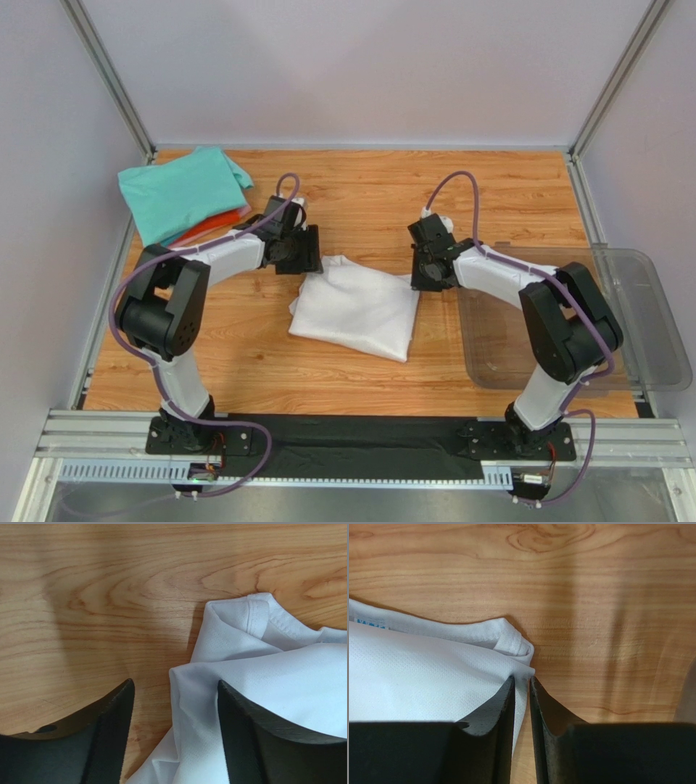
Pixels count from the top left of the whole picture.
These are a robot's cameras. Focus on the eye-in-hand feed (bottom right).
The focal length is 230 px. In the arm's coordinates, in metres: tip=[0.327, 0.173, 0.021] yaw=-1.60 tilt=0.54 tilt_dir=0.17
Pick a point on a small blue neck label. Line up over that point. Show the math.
Small blue neck label: pixel (370, 623)
Going straight down, the gripper lands at: (523, 679)
Gap right in the image: about -0.103 m
Gap up in the image: about 0.035 m
Image right, in the arm's axes = (cos(yaw), sin(yaw)) = (cos(-1.60), sin(-1.60)) = (-0.029, -1.000)
Image up, in the arm's axes = (-sin(yaw), cos(yaw)) = (1.000, -0.029)
Move = gap right * image right + gap up * image up = -0.103 * (-0.029, -1.000) + 0.035 * (1.000, -0.029) = (0.038, 0.102) m
New position = tip + move = (0.327, 0.173) + (0.038, 0.102) = (0.365, 0.275) m
Distance to move = sqrt(0.038^2 + 0.102^2) = 0.109 m
Lined up before the move (within 0.02 m)? 0.109 >= 0.02, so no
